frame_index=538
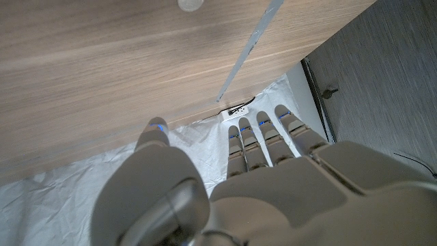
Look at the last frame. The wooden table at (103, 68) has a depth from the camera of 175 millimetres.
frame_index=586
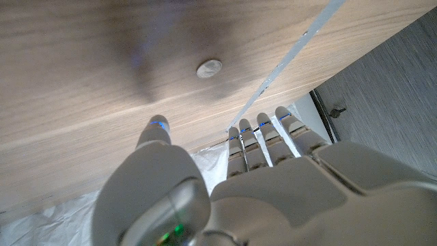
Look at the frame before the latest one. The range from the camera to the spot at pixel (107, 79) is 197 millimetres.
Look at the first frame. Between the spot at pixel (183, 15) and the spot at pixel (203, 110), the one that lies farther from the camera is the spot at pixel (203, 110).
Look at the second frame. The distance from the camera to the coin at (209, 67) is 132 millimetres.
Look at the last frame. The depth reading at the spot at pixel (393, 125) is 1200 millimetres.
